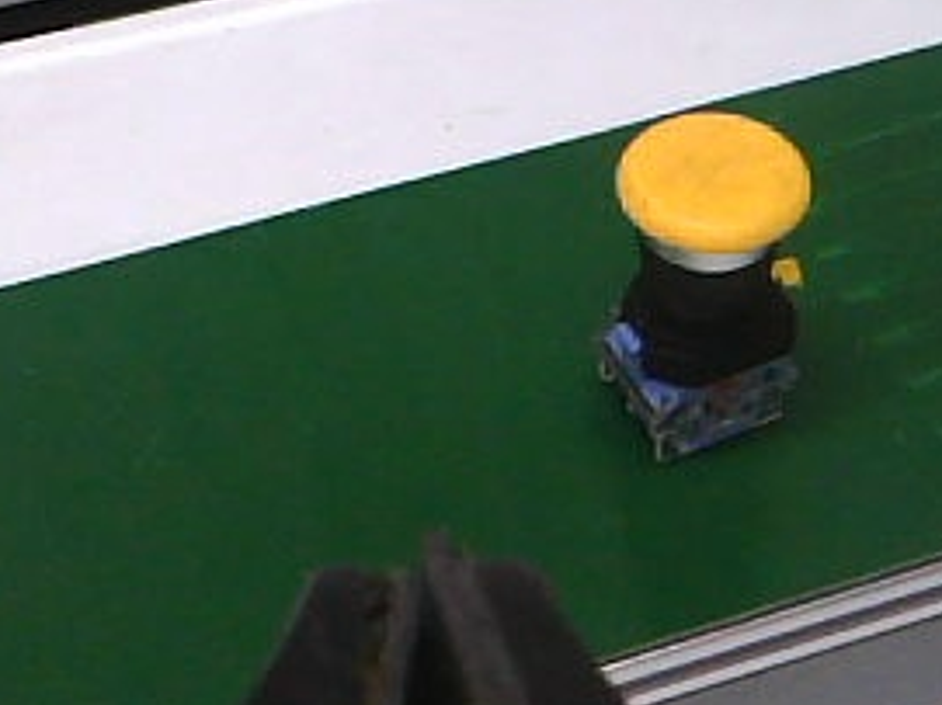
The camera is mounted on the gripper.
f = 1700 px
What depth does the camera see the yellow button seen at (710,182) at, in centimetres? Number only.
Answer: 32.7
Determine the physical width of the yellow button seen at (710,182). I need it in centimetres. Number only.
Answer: 3.6
